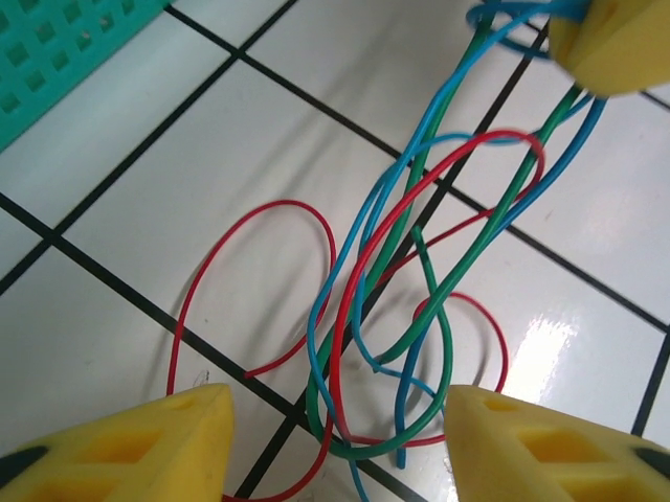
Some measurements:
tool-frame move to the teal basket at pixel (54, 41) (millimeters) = left by 88, up by 75, forward by 74
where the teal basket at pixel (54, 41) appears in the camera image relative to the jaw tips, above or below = above
